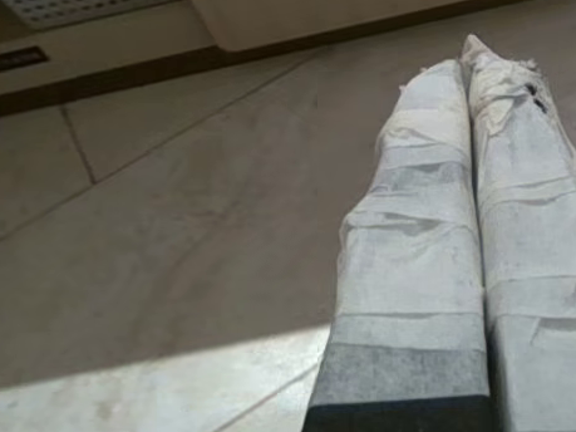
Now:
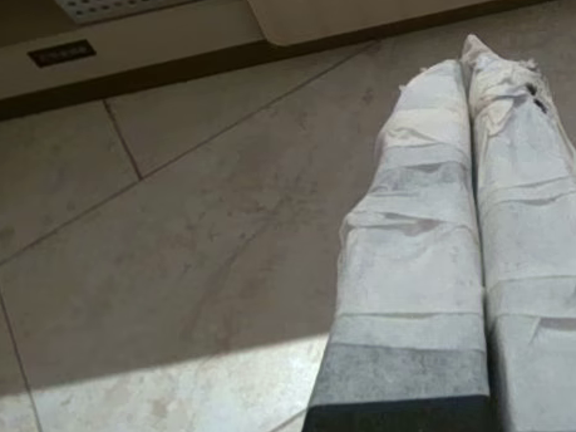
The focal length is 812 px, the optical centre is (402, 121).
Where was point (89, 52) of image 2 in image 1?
[42, 58]
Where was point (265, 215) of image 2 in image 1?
[214, 219]
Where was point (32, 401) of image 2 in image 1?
out of view
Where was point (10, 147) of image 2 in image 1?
out of view
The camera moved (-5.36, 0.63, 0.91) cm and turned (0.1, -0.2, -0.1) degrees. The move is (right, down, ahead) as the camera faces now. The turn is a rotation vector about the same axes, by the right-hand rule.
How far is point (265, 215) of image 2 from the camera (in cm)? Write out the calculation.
In image 1: (214, 219)
Lens distortion: small
Without the rotation = (214, 219) rotated by (-0.1, 0.2, 0.1) degrees = (217, 220)
Disparity in x = 217 - 265 = -48 px
Pixels from centre = 217 - 402 = -185 px
Depth = (focal length * move right - pixels from centre * move ahead) / disparity = (812 * (-5.36) - (-185) * 0.91) / (-48) = (-4352.32 - (-168.35)) / (-48) = -4183.97 / (-48) = 87.2 cm
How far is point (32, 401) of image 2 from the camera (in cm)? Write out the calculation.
In image 1: out of view, so can't triangulate
Depth by eye ≈ 78.8 cm
